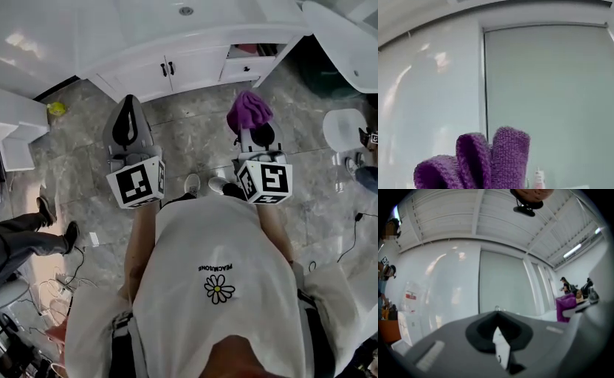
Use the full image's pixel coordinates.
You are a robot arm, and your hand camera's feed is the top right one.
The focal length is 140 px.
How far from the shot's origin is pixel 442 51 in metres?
1.49

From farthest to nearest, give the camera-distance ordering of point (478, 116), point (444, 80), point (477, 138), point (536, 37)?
point (536, 37)
point (444, 80)
point (478, 116)
point (477, 138)

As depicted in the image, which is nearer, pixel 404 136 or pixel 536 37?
pixel 404 136

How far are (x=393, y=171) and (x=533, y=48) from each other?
6.203 feet

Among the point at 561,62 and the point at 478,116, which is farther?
the point at 561,62

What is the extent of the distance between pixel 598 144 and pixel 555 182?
511 millimetres

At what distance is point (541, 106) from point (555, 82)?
0.29 metres

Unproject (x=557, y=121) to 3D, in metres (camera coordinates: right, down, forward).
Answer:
(0.536, 0.208, 1.115)

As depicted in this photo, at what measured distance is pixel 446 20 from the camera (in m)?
1.74

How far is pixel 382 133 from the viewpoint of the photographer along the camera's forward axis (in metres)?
1.18

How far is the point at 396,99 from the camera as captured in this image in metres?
1.33

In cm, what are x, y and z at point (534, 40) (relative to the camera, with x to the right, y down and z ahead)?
(42.2, -61.8, 156.2)

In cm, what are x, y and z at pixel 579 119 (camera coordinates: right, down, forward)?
(73.6, 19.0, 108.7)

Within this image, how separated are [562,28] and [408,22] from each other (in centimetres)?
191.9

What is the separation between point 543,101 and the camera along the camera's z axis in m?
1.22

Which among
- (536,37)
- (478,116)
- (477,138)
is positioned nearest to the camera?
(477,138)

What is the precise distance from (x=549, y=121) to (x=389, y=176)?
5.242 feet

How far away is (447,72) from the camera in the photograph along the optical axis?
1.33 meters

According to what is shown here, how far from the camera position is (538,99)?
1237 mm

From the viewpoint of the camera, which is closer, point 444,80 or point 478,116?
point 478,116

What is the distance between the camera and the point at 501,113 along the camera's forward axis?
1226 mm

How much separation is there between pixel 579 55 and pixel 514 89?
2.664 feet

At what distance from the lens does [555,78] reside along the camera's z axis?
4.299ft
